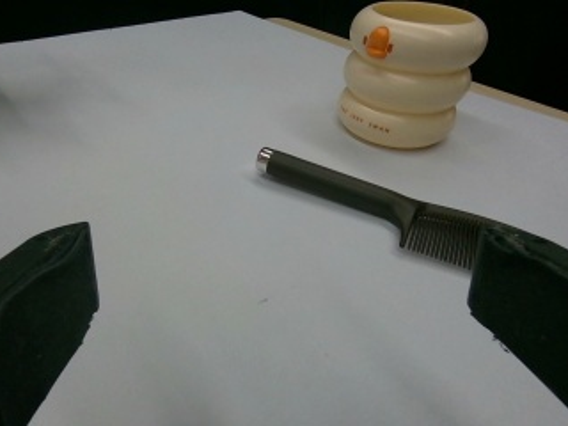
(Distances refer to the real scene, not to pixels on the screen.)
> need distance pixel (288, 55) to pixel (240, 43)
8.1 cm
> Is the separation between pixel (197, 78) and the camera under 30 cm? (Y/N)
N
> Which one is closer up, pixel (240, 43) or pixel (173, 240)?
pixel (173, 240)
